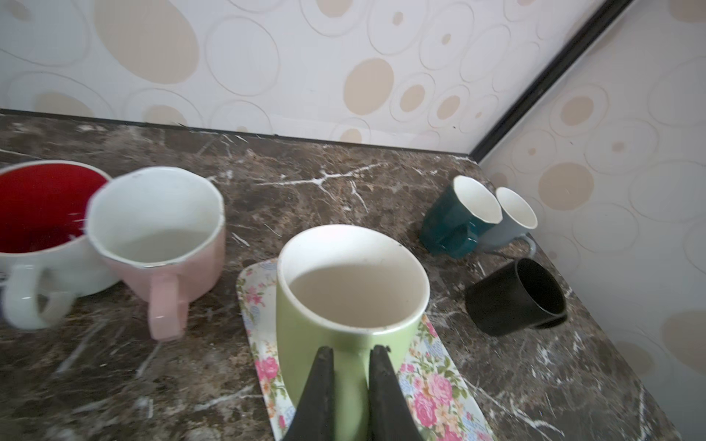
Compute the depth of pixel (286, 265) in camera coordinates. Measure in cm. 13 cm.
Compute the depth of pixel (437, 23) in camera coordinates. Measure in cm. Depth: 42 cm.
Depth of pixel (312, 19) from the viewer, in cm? Close to 36 cm.
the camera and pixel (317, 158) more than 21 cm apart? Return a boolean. True
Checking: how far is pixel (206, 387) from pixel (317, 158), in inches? 14 in
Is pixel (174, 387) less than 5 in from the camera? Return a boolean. False
